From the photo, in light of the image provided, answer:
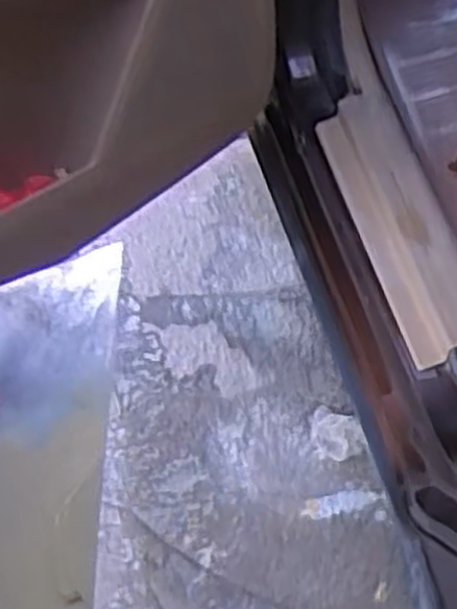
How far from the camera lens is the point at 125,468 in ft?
4.60

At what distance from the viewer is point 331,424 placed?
140.3 centimetres

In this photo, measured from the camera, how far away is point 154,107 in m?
1.01

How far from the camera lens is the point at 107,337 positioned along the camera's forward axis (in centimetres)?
36.1

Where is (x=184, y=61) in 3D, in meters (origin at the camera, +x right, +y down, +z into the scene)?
(-0.045, -0.262, 1.000)

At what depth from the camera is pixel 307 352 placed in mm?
1491

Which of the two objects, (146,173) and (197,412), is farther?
(197,412)

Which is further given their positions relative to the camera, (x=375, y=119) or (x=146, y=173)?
(x=375, y=119)

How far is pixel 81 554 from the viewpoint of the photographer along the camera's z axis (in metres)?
0.35

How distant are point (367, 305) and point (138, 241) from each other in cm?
64.0

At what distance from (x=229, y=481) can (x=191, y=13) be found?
730mm

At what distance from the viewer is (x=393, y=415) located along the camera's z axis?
1.09 metres

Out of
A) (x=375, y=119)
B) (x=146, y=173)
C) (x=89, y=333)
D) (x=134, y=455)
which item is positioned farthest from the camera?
(x=134, y=455)

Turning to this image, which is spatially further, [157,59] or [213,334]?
[213,334]

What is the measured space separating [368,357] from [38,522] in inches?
32.54

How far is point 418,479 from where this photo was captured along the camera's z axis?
969 mm

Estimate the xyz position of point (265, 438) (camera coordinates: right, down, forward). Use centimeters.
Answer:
(6.3, 22.9, 141.0)

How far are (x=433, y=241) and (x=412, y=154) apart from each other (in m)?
0.14

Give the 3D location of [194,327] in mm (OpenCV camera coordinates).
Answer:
(-60, 47, 1562)

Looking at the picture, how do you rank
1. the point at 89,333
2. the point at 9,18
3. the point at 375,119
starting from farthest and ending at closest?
1. the point at 375,119
2. the point at 9,18
3. the point at 89,333

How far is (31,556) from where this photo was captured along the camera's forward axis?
0.36 meters

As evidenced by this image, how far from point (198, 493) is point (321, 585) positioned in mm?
262

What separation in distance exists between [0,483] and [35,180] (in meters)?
0.68
